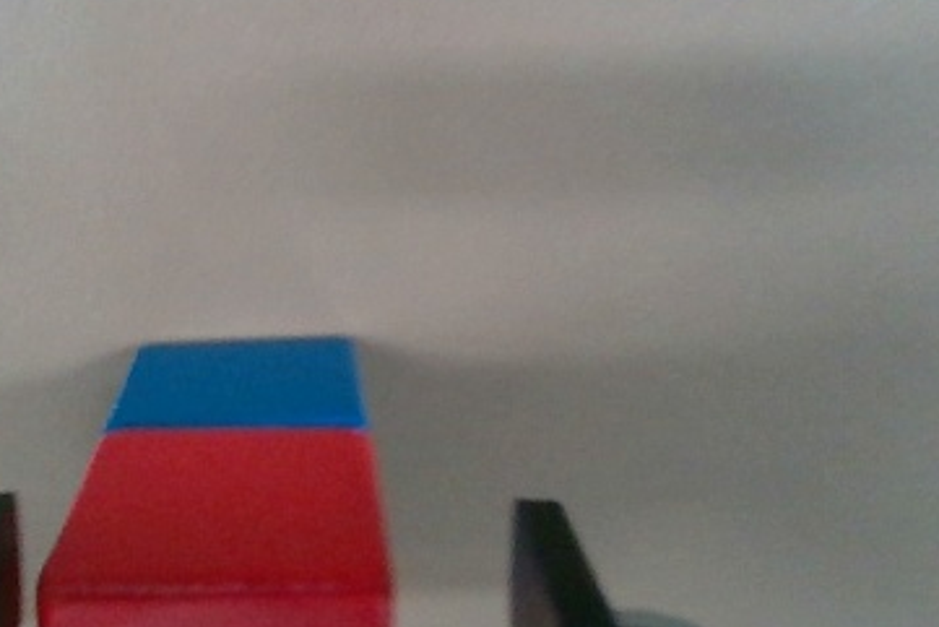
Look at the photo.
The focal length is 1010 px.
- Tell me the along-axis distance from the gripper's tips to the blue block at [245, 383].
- 4.8 centimetres
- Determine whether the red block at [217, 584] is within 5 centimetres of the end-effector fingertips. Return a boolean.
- true
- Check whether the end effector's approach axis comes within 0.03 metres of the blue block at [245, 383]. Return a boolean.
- true
